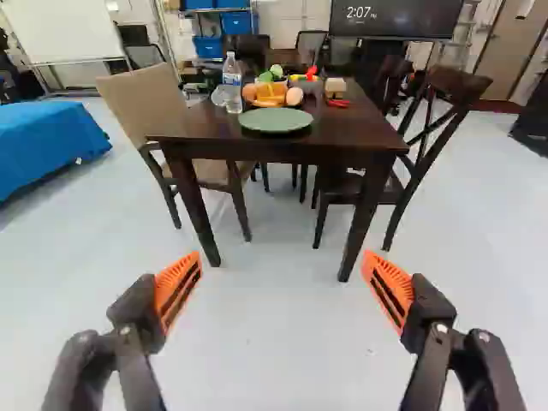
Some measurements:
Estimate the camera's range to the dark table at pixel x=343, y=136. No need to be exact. The camera is 62 cm from the dark table at pixel x=343, y=136.
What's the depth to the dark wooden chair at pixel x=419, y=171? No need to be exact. Close to 85 cm.
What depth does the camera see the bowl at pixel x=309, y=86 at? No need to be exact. Estimated at 100 cm.
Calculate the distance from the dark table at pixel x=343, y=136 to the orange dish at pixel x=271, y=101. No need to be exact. Somewhere around 39 cm.
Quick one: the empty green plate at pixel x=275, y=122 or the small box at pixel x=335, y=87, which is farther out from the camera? The small box is further away.
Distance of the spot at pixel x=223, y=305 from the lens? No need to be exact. Somewhere near 94 cm.
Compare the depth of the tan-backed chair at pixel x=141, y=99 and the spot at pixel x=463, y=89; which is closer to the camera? The spot at pixel x=463, y=89 is the nearer one.
